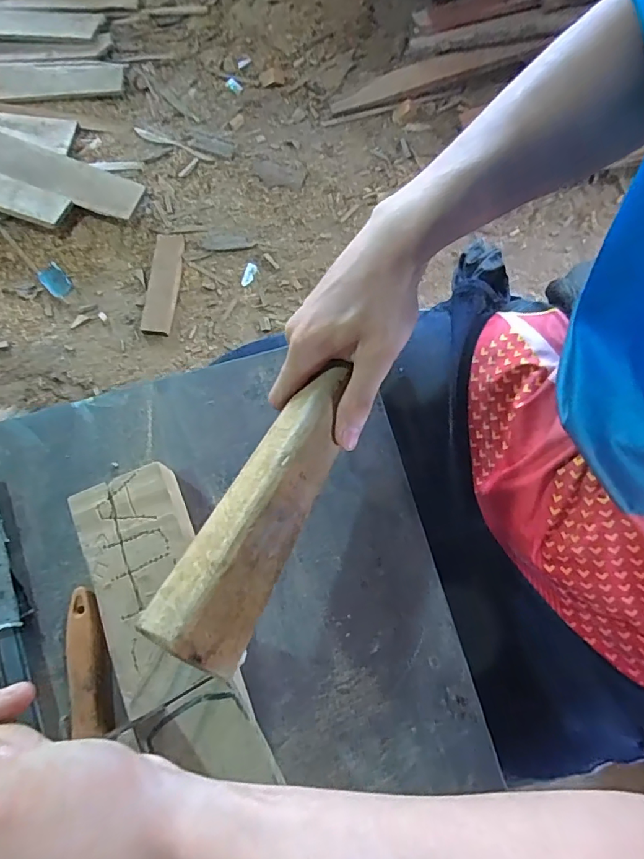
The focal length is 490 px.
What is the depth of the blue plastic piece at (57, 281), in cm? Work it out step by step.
Endpoints: (43, 269), (67, 296)
Real size ~ 10.2 cm
Apparent size = sqrt((67 - 43)**2 + (296 - 269)**2) = 36 px
Distance = focal length * real size / apparent size = 490 * 10.2 / 36 = 138.8 cm
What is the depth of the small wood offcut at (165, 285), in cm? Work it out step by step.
Endpoints: (172, 234), (154, 334)
Real size ~ 27.4 cm
Apparent size = sqrt((172 - 154)**2 + (334 - 234)**2) = 102 px
Distance = focal length * real size / apparent size = 490 * 27.4 / 102 = 131.6 cm
